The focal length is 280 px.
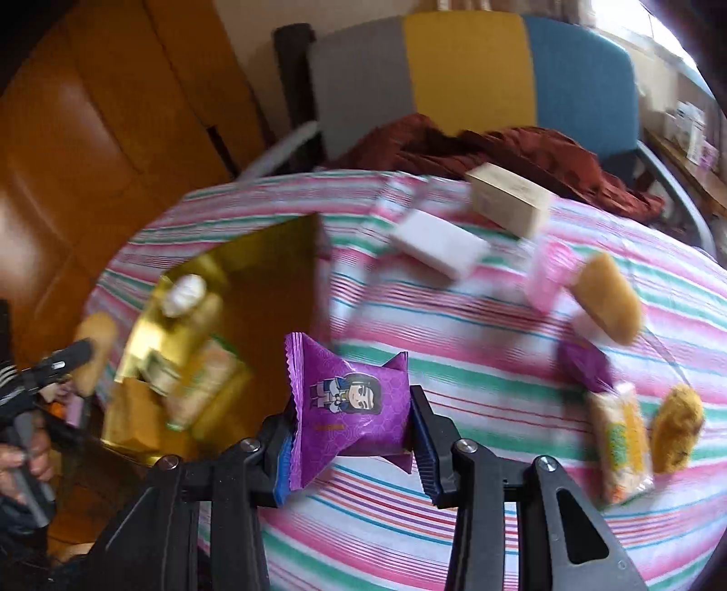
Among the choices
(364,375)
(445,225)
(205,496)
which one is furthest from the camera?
(445,225)

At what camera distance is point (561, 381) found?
18.4 centimetres

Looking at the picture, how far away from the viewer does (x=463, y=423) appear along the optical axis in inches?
7.45

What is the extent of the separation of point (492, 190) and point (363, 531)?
355mm

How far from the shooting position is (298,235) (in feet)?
1.069

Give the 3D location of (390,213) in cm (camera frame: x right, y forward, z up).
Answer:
(4.6, 36.2, 14.1)

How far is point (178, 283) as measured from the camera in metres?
0.342

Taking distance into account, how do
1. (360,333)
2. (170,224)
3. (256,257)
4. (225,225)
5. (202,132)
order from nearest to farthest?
(360,333), (256,257), (225,225), (170,224), (202,132)

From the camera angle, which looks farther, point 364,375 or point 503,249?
point 503,249

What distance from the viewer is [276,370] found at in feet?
0.849

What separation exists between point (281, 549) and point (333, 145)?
1.144 m

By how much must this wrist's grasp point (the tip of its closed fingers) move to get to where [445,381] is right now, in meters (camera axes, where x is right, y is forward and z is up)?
(0.069, 0.083, -0.015)

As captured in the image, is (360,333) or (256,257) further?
(256,257)

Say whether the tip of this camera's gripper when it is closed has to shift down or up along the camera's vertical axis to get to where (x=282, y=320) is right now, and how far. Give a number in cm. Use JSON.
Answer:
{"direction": "up", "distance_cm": 3.3}

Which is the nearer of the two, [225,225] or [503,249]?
[503,249]

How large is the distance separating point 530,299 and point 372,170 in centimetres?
41.3

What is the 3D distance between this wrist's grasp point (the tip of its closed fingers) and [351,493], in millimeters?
104

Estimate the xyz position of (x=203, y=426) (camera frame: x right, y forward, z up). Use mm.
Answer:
(-158, 241, -112)

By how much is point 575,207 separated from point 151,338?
0.636m

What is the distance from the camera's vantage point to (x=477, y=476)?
6.2cm

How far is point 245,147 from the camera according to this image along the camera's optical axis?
112.9cm

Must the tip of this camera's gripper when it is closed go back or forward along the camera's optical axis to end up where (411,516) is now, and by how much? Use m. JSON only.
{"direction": "forward", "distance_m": 0.028}

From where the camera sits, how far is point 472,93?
0.577 metres

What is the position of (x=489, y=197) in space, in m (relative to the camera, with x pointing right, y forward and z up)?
(0.157, 0.282, 0.141)

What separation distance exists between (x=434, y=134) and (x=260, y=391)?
0.555 m

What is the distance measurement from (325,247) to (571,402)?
10.82 inches

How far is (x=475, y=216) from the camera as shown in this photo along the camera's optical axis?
31.5 cm
